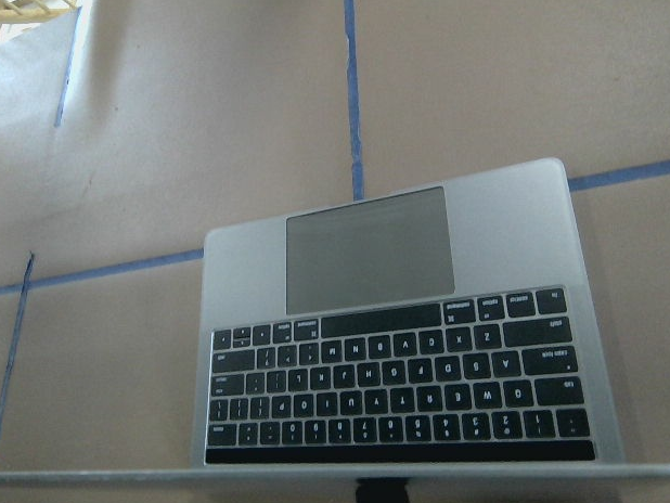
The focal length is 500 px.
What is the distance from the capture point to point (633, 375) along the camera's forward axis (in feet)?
0.996

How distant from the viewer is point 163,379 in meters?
0.445

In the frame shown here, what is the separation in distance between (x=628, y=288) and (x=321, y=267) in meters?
0.217

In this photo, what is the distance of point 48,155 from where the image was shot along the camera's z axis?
2.041 feet

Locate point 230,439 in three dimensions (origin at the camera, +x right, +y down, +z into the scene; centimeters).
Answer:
(-8.1, 14.6, 39.1)

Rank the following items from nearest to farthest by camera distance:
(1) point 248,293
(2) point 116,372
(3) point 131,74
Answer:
(1) point 248,293, (2) point 116,372, (3) point 131,74

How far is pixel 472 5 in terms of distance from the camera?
435 millimetres

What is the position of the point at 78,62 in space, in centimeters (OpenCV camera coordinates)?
(-33.9, -25.0, 66.0)

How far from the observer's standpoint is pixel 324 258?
0.408 meters

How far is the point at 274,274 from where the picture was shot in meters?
0.422

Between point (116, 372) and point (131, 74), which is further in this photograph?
point (131, 74)

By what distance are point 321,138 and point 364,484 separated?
0.288 m

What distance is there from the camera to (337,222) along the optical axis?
1.355 ft

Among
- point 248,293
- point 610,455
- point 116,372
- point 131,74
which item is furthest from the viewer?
point 131,74

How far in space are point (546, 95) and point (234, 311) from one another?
30.3 centimetres

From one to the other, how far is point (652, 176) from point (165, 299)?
1.341 feet

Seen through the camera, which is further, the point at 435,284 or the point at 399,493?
the point at 435,284

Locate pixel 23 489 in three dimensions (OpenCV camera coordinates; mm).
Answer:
(-294, 225, 473)

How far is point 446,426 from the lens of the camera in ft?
1.083

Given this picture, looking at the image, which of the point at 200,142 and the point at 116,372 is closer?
the point at 116,372

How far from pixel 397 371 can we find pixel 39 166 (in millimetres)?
526

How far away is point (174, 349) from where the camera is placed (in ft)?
1.480

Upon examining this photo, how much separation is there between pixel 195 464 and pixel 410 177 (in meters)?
0.286
